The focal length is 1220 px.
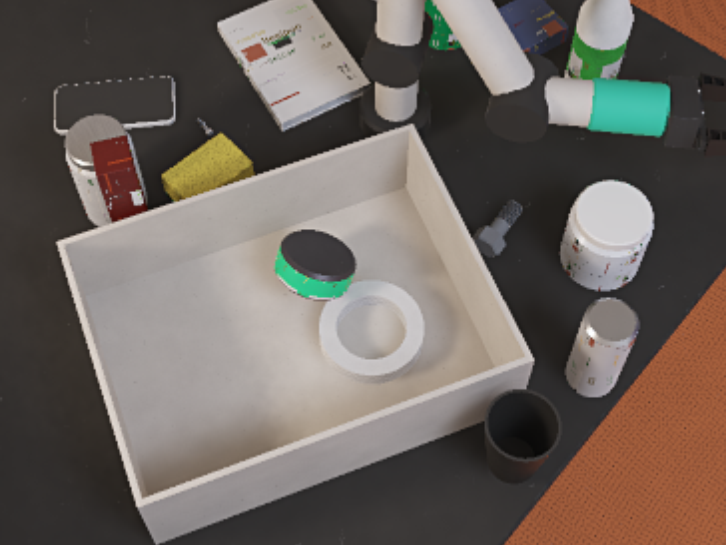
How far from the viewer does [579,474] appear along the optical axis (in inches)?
79.80

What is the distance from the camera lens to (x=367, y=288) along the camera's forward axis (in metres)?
1.33

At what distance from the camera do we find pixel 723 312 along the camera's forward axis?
216.6cm

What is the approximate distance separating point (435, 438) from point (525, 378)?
0.12 metres

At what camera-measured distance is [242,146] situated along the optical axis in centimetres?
145.2

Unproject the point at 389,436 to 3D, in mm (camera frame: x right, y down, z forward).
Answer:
(26, 161, 1218)

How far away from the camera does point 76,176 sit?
130.6 cm

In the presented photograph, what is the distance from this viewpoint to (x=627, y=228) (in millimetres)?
1281

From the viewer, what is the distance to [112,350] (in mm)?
1322

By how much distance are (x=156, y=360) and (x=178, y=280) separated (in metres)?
0.10

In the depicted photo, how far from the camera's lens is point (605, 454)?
2043 mm

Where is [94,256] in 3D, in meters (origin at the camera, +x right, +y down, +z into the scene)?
(-0.286, -0.017, 1.291)

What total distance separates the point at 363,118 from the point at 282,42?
0.16 metres

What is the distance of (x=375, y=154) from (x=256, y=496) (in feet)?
1.27
